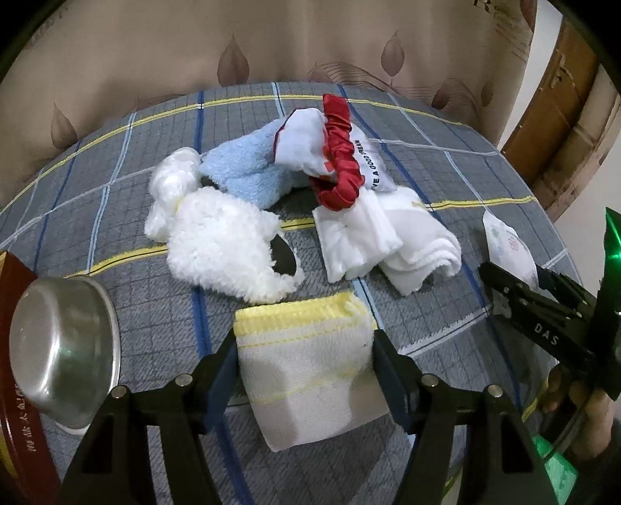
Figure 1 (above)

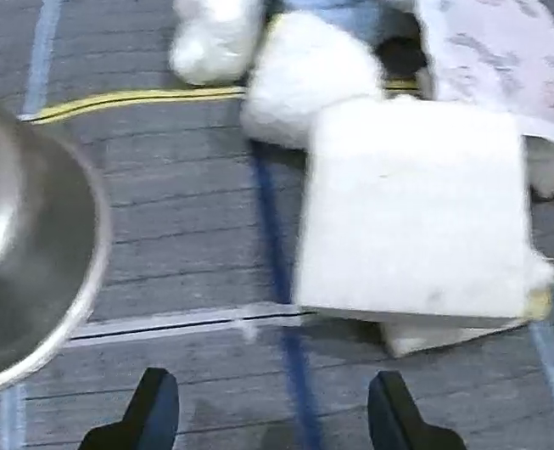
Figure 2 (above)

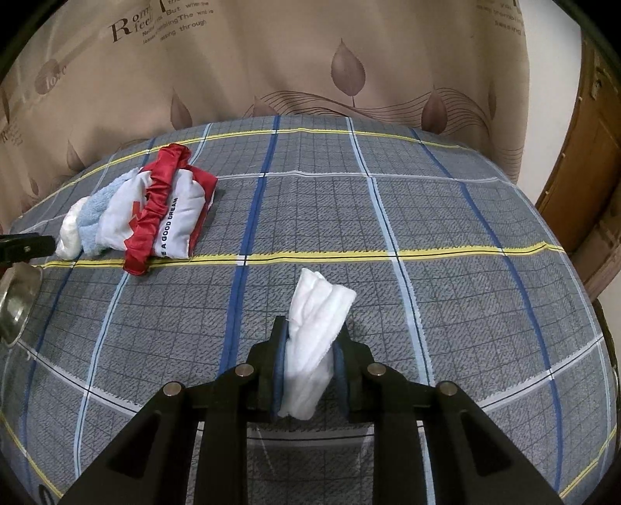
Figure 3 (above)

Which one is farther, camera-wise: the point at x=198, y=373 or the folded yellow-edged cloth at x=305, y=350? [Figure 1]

the folded yellow-edged cloth at x=305, y=350

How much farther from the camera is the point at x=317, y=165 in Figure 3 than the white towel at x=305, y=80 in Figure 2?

50 mm

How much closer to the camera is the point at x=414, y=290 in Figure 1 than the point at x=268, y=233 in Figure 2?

56 mm

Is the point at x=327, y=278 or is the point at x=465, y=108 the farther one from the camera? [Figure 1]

the point at x=465, y=108

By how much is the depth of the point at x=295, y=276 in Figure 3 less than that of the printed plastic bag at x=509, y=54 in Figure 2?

36 mm

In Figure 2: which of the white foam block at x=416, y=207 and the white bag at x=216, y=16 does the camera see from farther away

the white bag

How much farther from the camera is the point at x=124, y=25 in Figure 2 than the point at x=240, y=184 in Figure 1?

107 mm

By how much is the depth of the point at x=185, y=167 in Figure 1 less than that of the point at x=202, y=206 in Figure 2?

63 mm

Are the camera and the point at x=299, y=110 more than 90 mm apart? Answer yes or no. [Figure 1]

yes

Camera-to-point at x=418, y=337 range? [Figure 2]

168 mm

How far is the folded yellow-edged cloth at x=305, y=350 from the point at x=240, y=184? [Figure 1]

111 mm

